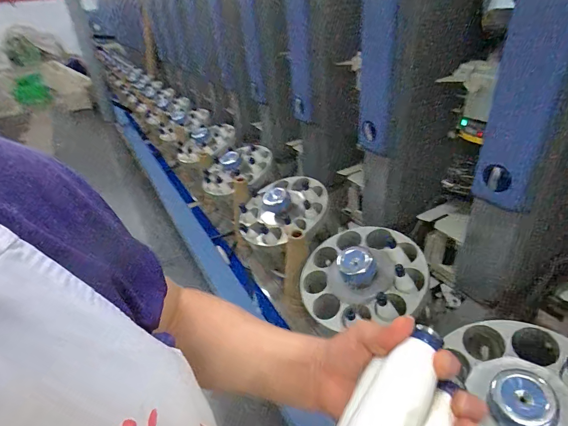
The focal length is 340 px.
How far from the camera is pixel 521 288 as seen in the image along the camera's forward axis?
27.81 inches

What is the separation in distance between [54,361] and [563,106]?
69.7cm

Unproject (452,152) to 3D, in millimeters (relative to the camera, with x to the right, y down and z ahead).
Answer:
(379, -136, 766)

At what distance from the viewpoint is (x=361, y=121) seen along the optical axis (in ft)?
3.211

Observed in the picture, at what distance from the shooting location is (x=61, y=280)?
0.184m

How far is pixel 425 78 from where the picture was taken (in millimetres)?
726

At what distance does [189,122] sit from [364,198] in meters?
0.927

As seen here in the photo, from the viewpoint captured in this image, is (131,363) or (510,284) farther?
(510,284)

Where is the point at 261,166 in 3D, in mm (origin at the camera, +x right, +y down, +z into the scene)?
(-76, -157, 1164)

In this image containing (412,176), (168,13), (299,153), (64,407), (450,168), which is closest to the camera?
(64,407)

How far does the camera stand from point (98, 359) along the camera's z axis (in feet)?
0.589

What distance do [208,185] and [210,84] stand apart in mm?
882

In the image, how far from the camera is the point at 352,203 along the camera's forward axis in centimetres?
115.1

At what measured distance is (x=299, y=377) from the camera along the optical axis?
30.9 cm

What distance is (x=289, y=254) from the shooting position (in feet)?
2.935

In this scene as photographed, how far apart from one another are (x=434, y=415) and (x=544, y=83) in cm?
52.7

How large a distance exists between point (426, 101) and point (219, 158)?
67.5 cm

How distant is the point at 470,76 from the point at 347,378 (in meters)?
0.582

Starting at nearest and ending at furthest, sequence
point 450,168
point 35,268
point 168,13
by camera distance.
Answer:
1. point 35,268
2. point 450,168
3. point 168,13

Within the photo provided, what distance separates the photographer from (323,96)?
1072 millimetres

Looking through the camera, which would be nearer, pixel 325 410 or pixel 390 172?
pixel 325 410

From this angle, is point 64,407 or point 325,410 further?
point 325,410

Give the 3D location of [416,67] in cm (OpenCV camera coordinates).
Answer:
(27.4, -30.1, 70.7)
